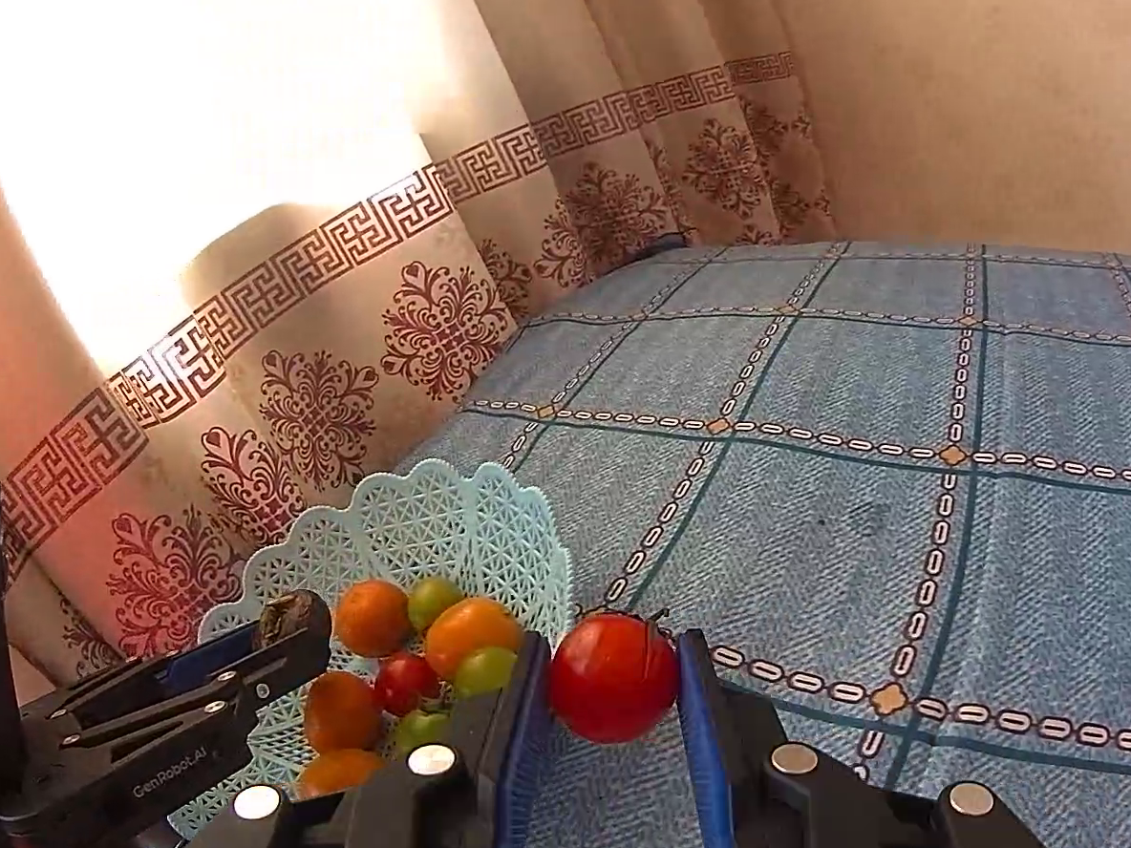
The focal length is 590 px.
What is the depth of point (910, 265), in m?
0.40
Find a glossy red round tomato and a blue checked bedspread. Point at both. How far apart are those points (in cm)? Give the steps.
Glossy red round tomato: at (614, 679), depth ≈ 11.0 cm
Blue checked bedspread: at (1046, 554), depth ≈ 19.1 cm
Difference across the image ≈ 17.6 cm
Depth difference = 19.1 - 11.0 = 8.1 cm
Total distance = √(difference across the image² + depth difference²) = √(17.6² + 8.1²) = 19.4 cm
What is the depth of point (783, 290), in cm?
41.4
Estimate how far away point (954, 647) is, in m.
0.18
